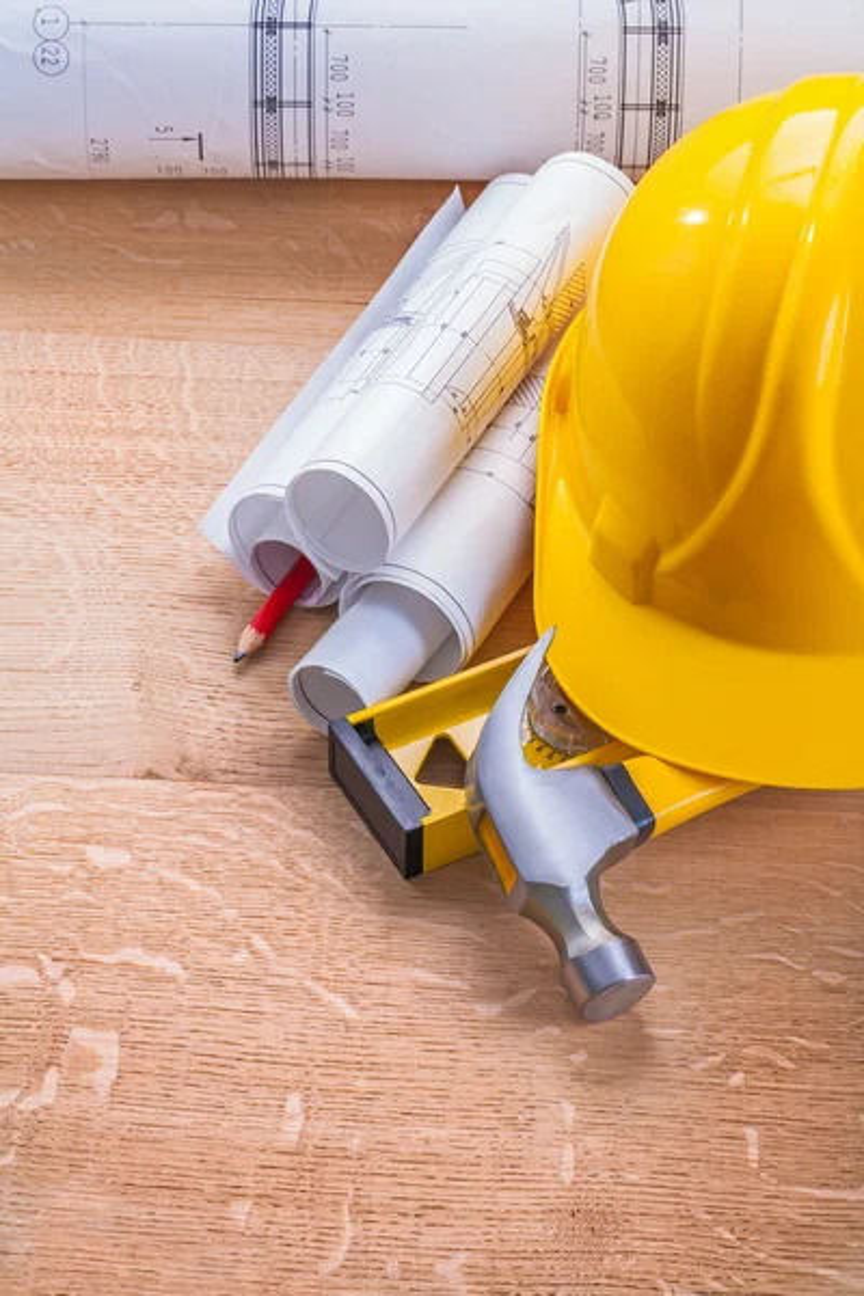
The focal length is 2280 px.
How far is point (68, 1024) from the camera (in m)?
0.77
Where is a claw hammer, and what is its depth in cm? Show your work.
Position in the image: (575, 839)
Edges: (523, 662), (623, 1011)
Apparent size = √((623 - 523)² + (1011 - 662)²) = 363 px
True size ≈ 12.2 cm
Depth = focal length · true size / apparent size = 2280 · 12.2 / 363 = 76.6 cm
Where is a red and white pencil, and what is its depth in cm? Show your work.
Position in the image: (275, 610)
Edges: (234, 664), (309, 562)
Apparent size = √((309 - 234)² + (664 - 562)²) = 127 px
True size ≈ 4.8 cm
Depth = focal length · true size / apparent size = 2280 · 4.8 / 127 = 86.2 cm
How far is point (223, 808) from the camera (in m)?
0.82
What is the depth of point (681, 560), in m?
0.79
